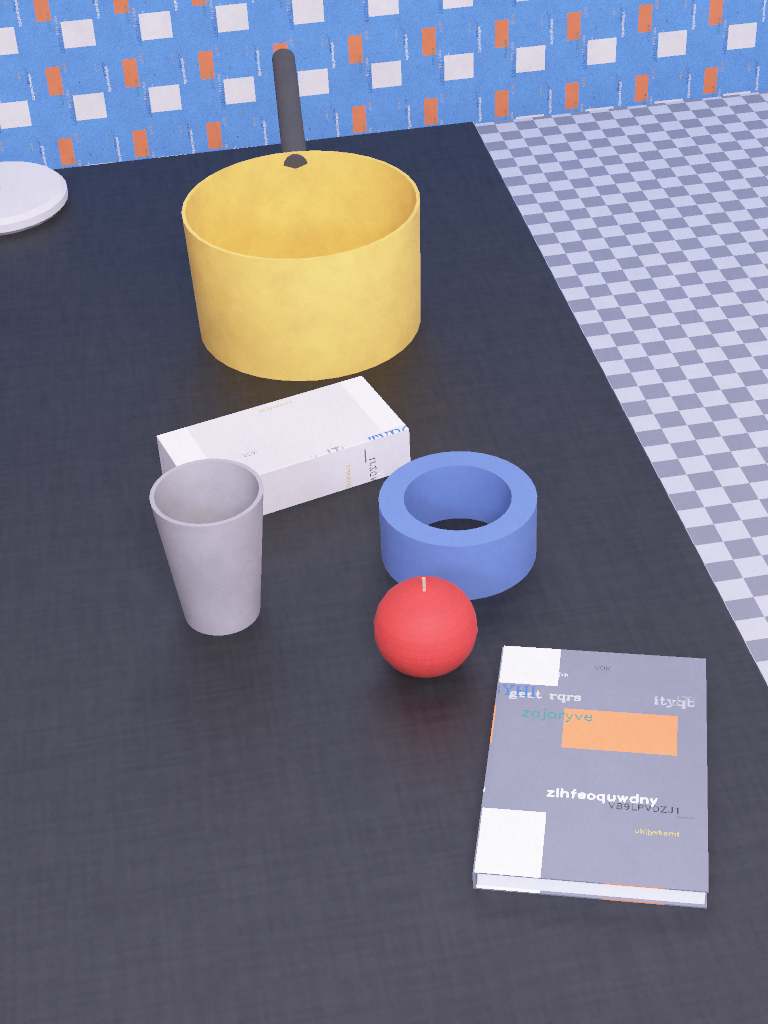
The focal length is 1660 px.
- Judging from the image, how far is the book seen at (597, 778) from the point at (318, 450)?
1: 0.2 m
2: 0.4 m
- 2: 0.4 m
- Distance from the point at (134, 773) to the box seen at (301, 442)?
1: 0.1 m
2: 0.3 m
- 2: 0.3 m
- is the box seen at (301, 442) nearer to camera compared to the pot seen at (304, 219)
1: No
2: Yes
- 2: Yes
